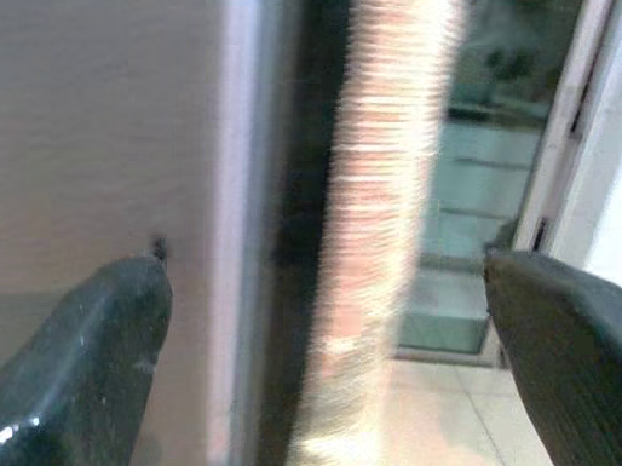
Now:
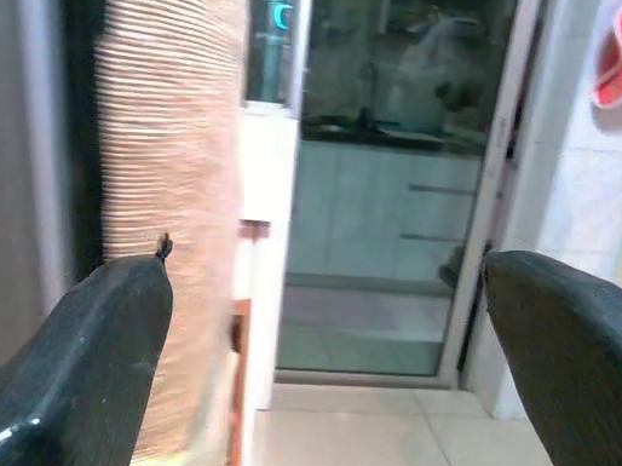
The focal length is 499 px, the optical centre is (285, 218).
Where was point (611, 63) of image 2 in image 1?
out of view
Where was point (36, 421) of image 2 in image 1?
on the gripper
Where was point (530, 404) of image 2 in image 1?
on the gripper
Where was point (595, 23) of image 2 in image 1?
out of view
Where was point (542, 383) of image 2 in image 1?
on the gripper
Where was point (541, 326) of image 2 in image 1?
on the gripper
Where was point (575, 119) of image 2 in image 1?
out of view
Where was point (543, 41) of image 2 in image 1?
out of view
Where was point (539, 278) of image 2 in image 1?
on the gripper
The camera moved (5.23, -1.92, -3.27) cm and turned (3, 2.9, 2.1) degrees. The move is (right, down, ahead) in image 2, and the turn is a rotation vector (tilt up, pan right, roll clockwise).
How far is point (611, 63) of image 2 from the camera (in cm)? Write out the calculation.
Same point in image 1: out of view, so can't triangulate
Depth ≈ 107.7 cm
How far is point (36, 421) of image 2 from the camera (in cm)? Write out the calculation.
Same point in image 1: it moves with the camera, so can't triangulate
Depth ≈ 5.3 cm
